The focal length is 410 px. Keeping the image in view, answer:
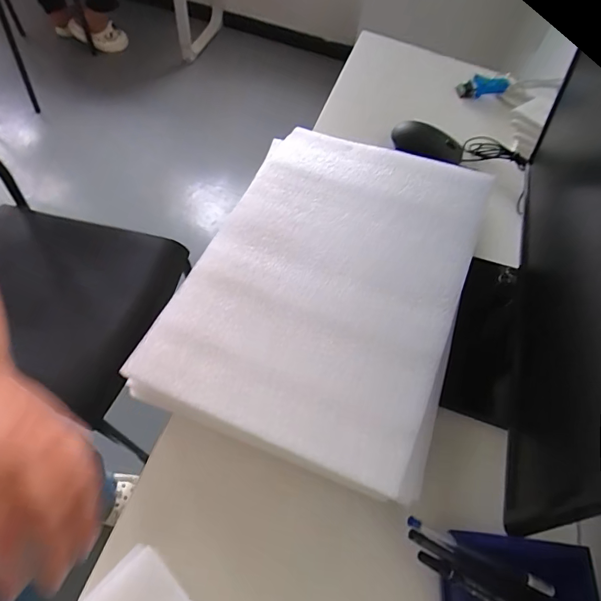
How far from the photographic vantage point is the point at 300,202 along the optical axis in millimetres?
465

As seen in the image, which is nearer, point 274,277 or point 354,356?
point 354,356

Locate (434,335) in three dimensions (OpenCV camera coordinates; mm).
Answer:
(120, 32, 371)

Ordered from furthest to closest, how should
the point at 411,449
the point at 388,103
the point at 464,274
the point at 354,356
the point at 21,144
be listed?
the point at 21,144 > the point at 388,103 > the point at 464,274 > the point at 354,356 > the point at 411,449

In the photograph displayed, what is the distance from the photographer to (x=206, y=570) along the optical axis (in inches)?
15.84

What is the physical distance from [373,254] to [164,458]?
0.941 ft

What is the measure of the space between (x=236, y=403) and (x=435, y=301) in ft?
0.673

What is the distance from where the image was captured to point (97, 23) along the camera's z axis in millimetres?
1838

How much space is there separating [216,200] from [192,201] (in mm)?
96

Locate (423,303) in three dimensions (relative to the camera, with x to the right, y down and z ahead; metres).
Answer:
(0.116, 0.003, 0.391)

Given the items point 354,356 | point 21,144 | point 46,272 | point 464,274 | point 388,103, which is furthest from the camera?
point 21,144

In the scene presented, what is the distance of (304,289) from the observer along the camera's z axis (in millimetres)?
403

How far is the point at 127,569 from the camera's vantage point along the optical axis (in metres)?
0.305

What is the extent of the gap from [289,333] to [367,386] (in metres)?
0.084

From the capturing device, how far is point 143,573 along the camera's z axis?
0.302 meters

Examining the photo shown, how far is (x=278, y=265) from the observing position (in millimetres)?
419

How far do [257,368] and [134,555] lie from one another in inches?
6.53

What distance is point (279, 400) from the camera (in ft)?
1.131

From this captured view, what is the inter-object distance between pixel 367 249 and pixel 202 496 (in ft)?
0.970

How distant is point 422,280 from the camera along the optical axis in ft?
1.328

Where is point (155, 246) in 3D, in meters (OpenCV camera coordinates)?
(-0.302, -0.113, 0.866)

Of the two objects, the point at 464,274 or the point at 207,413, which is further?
the point at 464,274

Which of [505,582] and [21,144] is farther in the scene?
[21,144]
